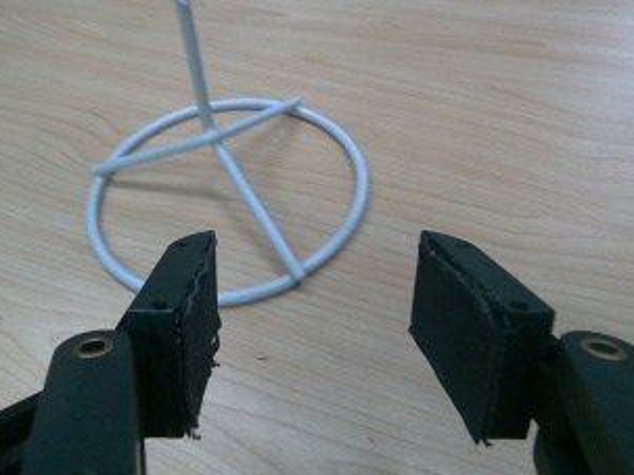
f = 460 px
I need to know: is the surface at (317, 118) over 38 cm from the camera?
No.
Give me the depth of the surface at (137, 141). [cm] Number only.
24.0
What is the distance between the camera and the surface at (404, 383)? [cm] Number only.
16.0
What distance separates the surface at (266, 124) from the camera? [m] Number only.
0.252
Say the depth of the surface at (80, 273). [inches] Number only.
7.5
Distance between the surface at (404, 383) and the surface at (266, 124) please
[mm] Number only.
157
